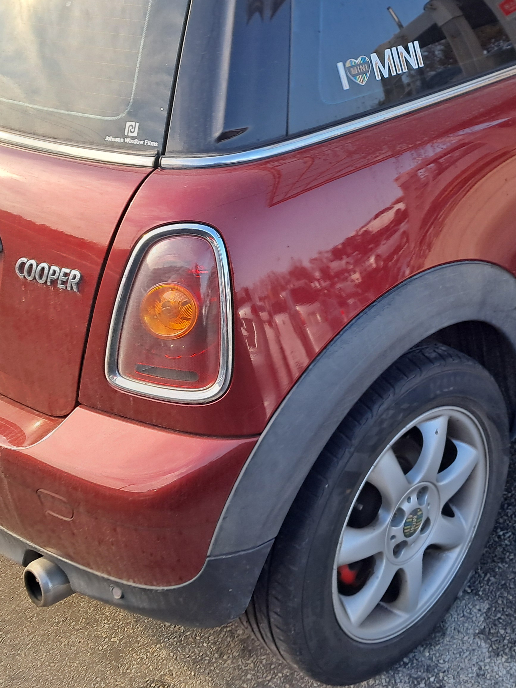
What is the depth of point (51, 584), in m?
1.609
